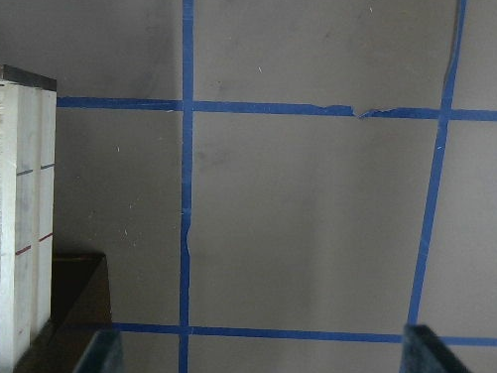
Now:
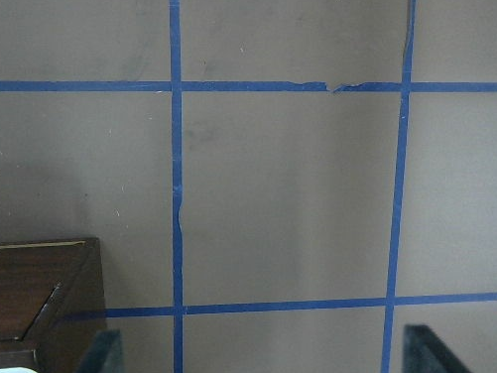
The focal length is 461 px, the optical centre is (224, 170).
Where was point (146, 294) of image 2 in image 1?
[152, 312]
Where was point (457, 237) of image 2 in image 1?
[492, 279]
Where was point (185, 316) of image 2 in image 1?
[191, 336]
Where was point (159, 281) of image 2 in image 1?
[165, 300]
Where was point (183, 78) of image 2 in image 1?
[195, 98]
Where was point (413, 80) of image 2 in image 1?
[454, 107]
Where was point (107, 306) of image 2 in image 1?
[114, 320]
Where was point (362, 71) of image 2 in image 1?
[395, 95]
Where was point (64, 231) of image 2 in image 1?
[73, 246]
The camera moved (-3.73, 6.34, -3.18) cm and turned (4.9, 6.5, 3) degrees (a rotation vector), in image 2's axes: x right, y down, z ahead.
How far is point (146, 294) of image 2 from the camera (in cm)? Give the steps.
In image 1: (152, 312)
Lens distortion: small
With the camera's turn undone = (152, 312) rotated by (-4.9, -6.5, -3) degrees = (103, 366)
Shift in y = 366 - 294 = 72 px
Pixels from centre = 366 - 170 = 196 px
Depth = (focal length * move down - pixels from centre * move ahead) / shift = (461 * 6.34 - 196 * (-3.18)) / 72 = (2922.74 - (-623.28)) / 72 = 3546.02 / 72 = 49.3 cm
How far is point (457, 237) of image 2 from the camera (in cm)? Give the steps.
In image 1: (492, 279)
Lens distortion: small
With the camera's turn undone = (492, 279) rotated by (-4.9, -6.5, -3) degrees = (437, 301)
Shift in y = 301 - 237 = 64 px
Pixels from centre = 301 - 170 = 131 px
Depth = (focal length * move down - pixels from centre * move ahead) / shift = (461 * 6.34 - 131 * (-3.18)) / 64 = (2922.74 - (-416.58)) / 64 = 3339.32 / 64 = 52.2 cm
